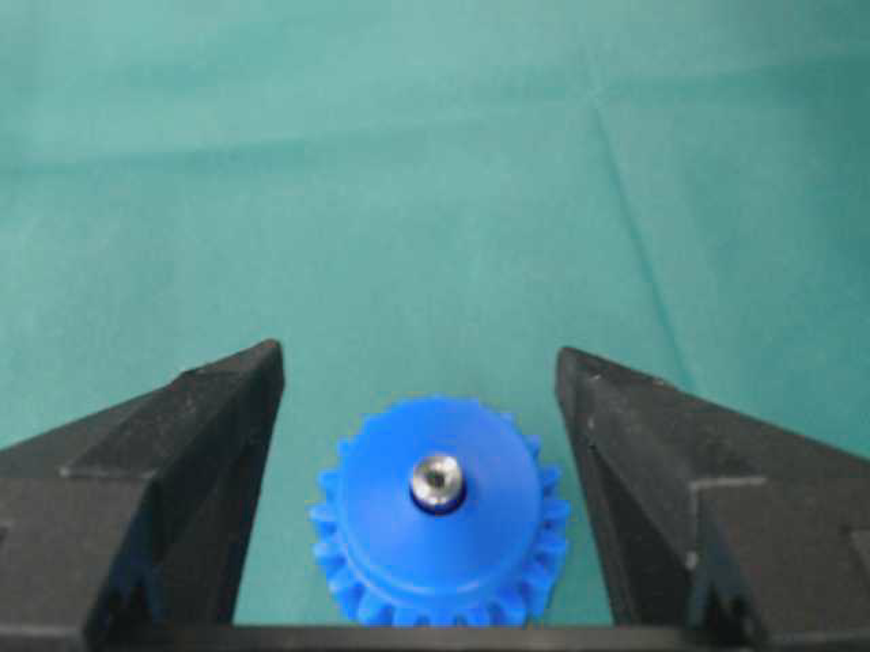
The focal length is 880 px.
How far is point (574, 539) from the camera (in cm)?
24.3
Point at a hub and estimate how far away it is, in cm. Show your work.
Pixel: (435, 478)
Edge pixels: (438, 455), (438, 515)
Apparent size = 515 - 455 = 60 px
Physical size ≈ 1.4 cm
Depth = focal length * physical size / apparent size = 880 * 1.4 / 60 = 20.5 cm
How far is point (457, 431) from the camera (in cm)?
21.4
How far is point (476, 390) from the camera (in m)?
0.268
